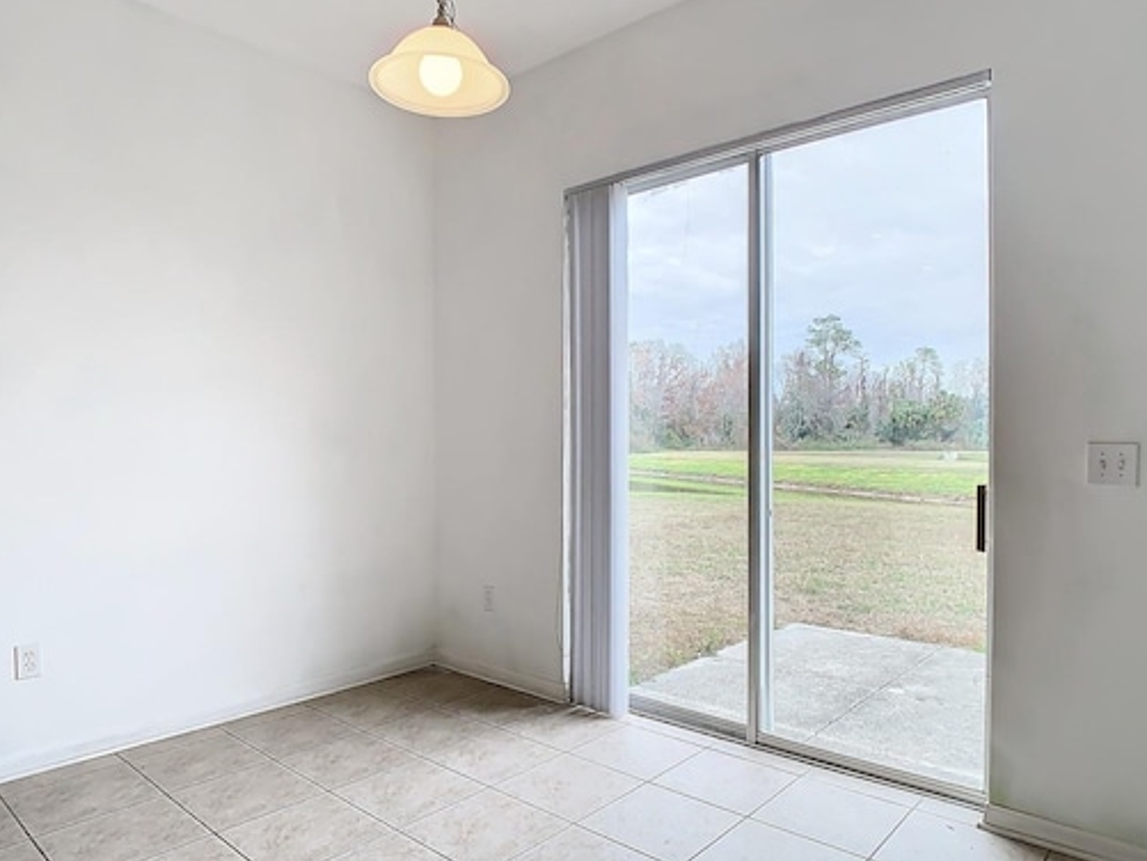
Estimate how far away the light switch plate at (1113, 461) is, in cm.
213.7
